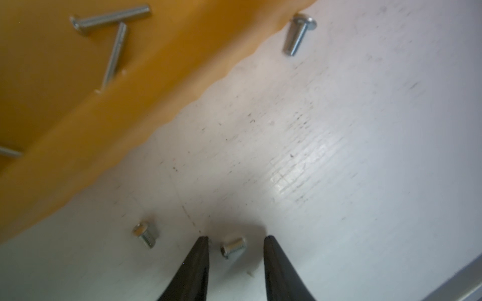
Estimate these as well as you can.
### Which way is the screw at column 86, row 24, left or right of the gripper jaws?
left

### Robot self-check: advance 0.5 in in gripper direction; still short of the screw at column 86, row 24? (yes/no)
yes

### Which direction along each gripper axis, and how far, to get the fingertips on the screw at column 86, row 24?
left: 2.7 in; up: 4.0 in; forward: 1.1 in

